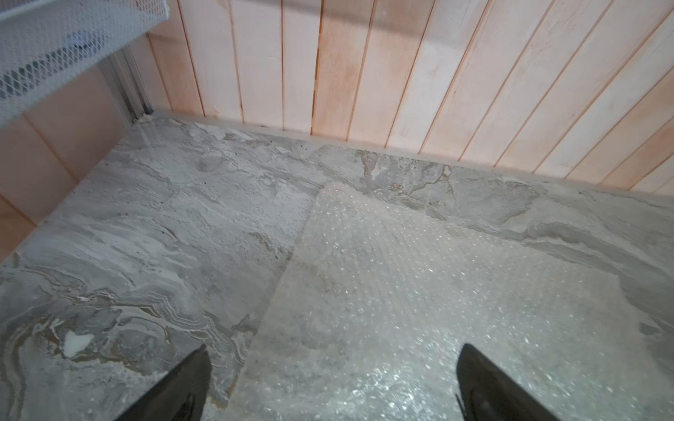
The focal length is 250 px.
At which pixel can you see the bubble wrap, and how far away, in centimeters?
(408, 315), 25.3 centimeters

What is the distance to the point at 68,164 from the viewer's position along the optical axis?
1.042ft

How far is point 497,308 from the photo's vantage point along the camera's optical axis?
0.27 metres

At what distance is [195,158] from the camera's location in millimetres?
343

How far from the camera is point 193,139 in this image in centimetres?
36.6

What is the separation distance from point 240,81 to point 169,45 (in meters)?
0.10

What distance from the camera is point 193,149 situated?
13.90 inches

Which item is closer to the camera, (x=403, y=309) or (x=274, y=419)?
(x=274, y=419)

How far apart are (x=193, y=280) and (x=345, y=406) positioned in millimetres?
174

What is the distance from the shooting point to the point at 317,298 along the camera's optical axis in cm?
25.0

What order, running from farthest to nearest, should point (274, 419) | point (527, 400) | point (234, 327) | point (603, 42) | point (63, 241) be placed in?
point (603, 42) > point (63, 241) > point (234, 327) > point (274, 419) > point (527, 400)

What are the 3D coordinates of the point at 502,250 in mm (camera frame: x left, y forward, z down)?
(-210, 323, 48)

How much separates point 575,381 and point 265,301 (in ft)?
0.99

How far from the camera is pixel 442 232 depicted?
0.33 metres

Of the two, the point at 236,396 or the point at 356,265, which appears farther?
the point at 356,265

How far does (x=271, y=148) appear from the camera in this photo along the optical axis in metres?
0.38

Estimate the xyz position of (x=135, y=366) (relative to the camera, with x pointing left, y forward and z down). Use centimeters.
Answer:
(16.1, 19.7, 11.6)

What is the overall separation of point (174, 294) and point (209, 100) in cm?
29.6

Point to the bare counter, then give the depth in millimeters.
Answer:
(115, 257), 246 millimeters
